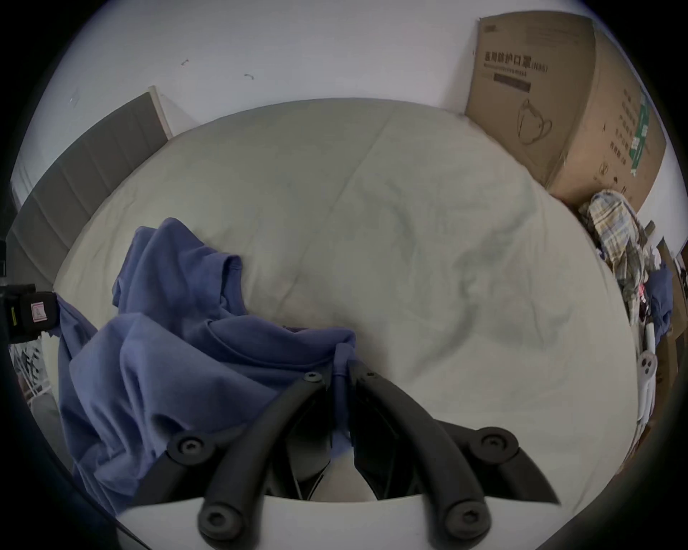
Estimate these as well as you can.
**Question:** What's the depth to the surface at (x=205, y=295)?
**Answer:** 14.1 centimetres

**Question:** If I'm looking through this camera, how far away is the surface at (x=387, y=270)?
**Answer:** 15.2 centimetres

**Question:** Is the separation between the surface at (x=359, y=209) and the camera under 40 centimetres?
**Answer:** Yes

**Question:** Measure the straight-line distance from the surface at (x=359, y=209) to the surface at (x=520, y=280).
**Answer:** 17.2 centimetres

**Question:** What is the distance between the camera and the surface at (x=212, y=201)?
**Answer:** 21.3 centimetres

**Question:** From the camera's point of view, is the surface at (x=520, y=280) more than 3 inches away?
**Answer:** Yes

